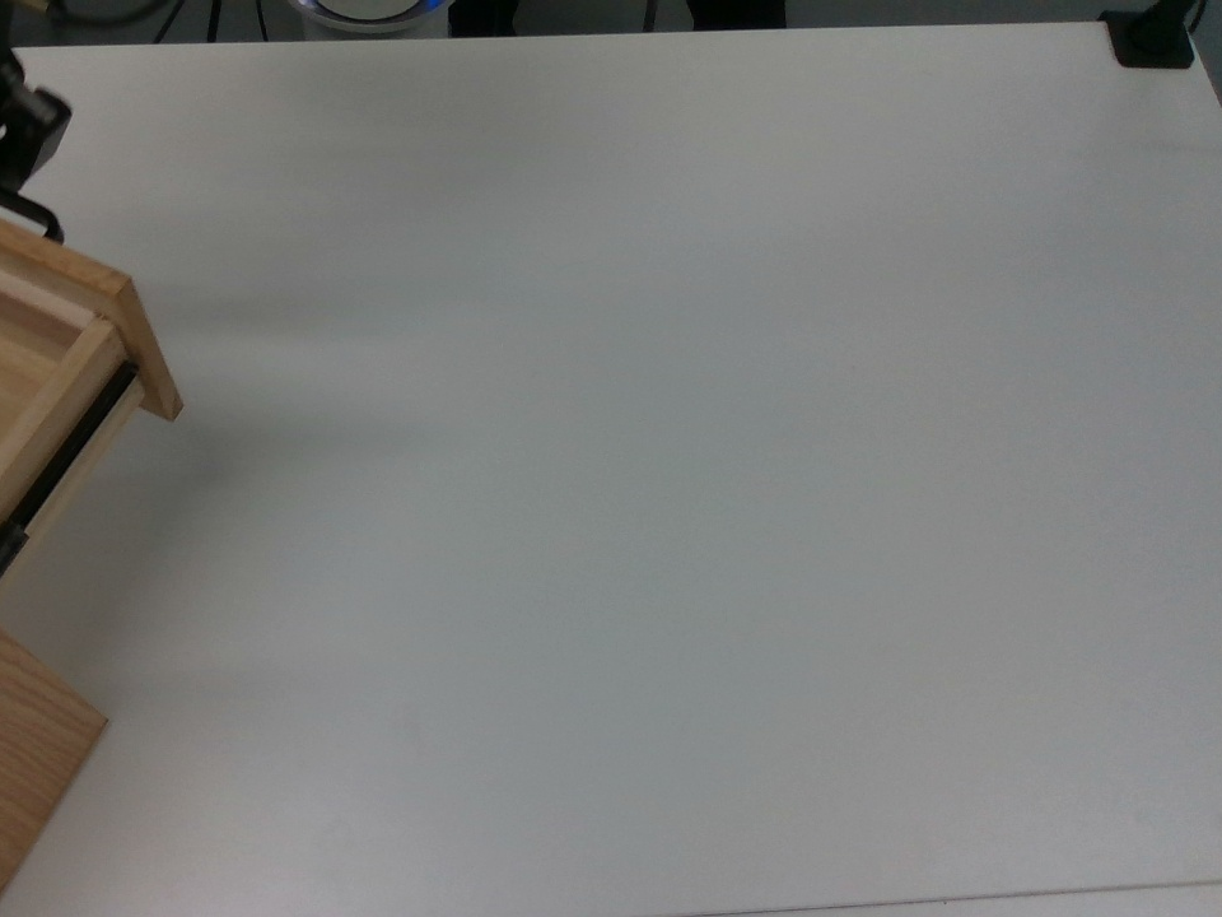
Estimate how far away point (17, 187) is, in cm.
69.0
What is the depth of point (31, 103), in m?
0.615
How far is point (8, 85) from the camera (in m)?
0.609
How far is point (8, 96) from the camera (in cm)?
60.7
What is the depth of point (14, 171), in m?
0.654
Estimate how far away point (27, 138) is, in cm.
61.6
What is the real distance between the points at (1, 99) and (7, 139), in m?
0.060
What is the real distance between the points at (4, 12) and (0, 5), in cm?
0.7
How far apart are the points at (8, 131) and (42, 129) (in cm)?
6.4
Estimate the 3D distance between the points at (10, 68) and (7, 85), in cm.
1.0
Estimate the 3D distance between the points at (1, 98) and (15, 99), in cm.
0.7
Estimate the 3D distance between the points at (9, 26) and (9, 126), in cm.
7.4
